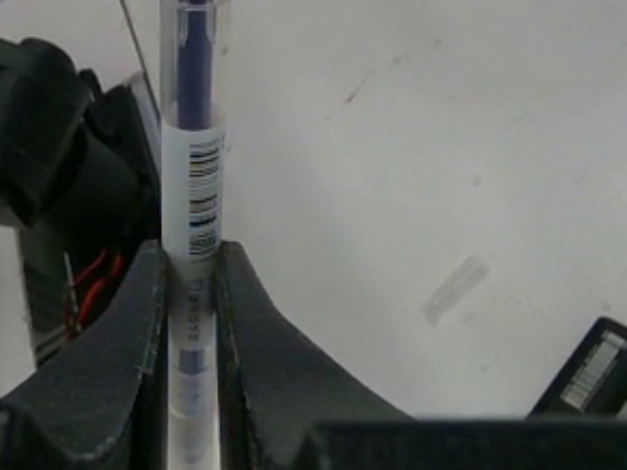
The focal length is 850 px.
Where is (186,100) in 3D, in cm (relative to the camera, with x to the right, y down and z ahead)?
(-1.8, -1.9, 12.0)

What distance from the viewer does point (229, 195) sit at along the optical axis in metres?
0.493

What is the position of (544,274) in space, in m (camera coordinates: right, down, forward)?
(0.099, 0.016, 0.386)

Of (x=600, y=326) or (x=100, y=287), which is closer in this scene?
(x=600, y=326)

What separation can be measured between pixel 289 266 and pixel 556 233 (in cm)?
13.4

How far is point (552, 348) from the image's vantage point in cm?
37.1

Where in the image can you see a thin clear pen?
[192, 42]

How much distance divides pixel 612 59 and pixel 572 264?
105 millimetres

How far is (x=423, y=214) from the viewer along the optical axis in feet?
1.400

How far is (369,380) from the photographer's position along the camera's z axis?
0.403 meters

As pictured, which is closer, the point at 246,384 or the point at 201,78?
the point at 246,384

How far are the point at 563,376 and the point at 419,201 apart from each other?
0.377 ft

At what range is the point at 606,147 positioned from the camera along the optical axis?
0.398 metres

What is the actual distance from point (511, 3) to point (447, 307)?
17.1 cm

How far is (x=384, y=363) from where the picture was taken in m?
0.403

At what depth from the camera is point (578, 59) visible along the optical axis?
16.65 inches

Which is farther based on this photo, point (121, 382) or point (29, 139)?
point (29, 139)

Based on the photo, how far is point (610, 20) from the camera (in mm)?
424
